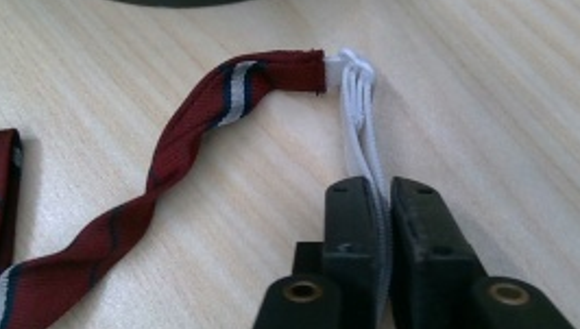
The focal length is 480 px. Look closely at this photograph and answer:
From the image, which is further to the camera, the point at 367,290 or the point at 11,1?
the point at 11,1

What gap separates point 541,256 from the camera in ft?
0.347

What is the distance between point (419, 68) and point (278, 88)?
1.45 inches

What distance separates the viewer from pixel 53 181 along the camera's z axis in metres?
0.121

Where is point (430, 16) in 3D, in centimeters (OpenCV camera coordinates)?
(3.8, -4.0, 12.5)

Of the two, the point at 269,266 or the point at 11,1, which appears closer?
the point at 269,266

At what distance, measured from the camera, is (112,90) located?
0.415 feet

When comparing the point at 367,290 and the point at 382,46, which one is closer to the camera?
the point at 367,290

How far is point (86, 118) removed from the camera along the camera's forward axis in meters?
0.125

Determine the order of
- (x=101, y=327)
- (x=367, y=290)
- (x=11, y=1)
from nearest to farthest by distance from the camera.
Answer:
(x=367, y=290)
(x=101, y=327)
(x=11, y=1)

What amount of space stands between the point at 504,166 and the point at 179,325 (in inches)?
3.37

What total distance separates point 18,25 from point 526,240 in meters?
0.142

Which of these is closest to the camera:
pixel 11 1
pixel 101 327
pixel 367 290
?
pixel 367 290

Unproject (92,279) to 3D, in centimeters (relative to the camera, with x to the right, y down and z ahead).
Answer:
(-4.5, 2.6, 11.1)

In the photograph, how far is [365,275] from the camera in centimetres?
7.1

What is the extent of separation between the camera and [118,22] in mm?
132

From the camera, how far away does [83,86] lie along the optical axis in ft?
0.418

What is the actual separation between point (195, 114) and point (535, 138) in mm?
84

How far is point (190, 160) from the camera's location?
116 millimetres

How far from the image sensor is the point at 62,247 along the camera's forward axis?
11.6cm

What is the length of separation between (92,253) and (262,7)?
7.5cm

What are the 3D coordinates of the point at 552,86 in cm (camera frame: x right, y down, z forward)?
(6.8, -2.0, 11.7)

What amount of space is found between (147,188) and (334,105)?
5.0 centimetres
